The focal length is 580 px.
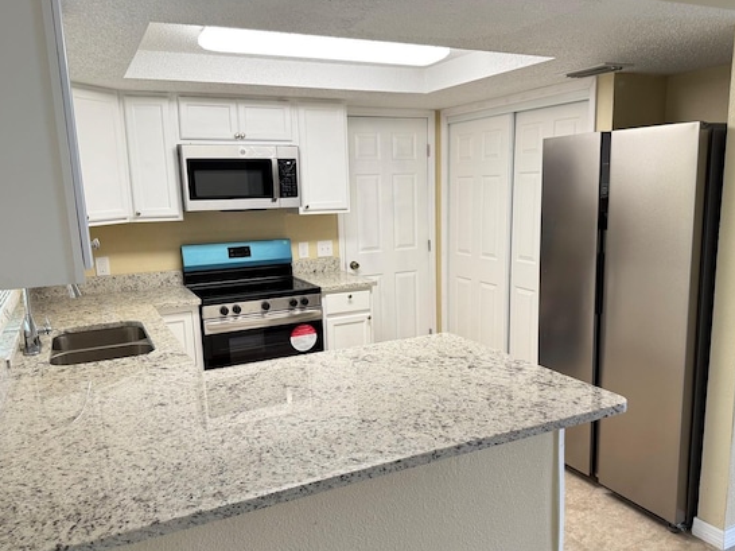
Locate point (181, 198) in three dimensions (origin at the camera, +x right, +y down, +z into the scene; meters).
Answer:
(-1.13, -0.46, 3.53)

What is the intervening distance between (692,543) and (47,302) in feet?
11.6

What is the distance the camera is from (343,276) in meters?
4.04

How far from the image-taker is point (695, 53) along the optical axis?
2612mm

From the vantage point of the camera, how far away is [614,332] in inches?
104

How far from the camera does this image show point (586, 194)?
270 centimetres

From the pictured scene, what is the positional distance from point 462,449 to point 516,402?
31cm

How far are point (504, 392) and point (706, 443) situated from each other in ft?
4.43

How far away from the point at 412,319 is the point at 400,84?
1.93 meters

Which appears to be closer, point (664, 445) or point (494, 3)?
point (494, 3)

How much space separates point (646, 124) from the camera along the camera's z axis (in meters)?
3.22

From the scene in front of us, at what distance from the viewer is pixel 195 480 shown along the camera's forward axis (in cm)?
118

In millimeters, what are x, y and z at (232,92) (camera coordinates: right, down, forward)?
(-792, -1069, 3413)

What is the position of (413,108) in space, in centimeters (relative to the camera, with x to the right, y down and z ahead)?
(35, -126, 440)

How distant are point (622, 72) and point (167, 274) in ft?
9.76

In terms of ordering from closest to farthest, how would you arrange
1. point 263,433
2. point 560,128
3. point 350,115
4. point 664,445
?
point 263,433, point 664,445, point 560,128, point 350,115

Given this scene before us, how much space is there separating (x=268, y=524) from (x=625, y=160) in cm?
208

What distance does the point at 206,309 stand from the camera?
333cm

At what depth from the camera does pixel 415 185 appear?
4572 millimetres

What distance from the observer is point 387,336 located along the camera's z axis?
4.62 metres

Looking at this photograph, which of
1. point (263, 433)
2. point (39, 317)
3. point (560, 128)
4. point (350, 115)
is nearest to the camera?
point (263, 433)

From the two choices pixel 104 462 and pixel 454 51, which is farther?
pixel 454 51

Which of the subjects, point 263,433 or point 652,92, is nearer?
point 263,433
